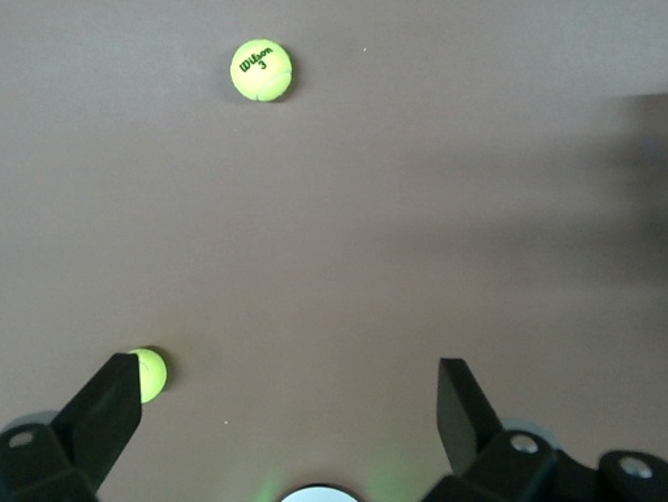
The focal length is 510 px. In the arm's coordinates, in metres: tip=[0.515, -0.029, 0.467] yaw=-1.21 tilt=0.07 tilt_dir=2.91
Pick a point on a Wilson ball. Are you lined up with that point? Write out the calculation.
Wilson ball: pixel (261, 65)
Spot straight below the gripper: (328, 188)
Offset right in the image ≈ -0.068 m
Offset up in the image ≈ 0.144 m
Image right, in the arm's axes = (cos(yaw), sin(yaw)) = (cos(-1.21), sin(-1.21)) = (0.353, -0.936)
Image up, in the arm's axes = (-sin(yaw), cos(yaw)) = (0.936, 0.353)
Move = offset right × image right + offset up × image up = -0.068 × (0.353, -0.936) + 0.144 × (0.936, 0.353) = (0.111, 0.114) m
Target = tip + move = (0.515, -0.029) + (0.111, 0.114) = (0.626, 0.085) m
Distance to move = √(0.111² + 0.114²) = 0.159 m
Lined up (within 0.02 m)? 0.159 ≥ 0.02, so no
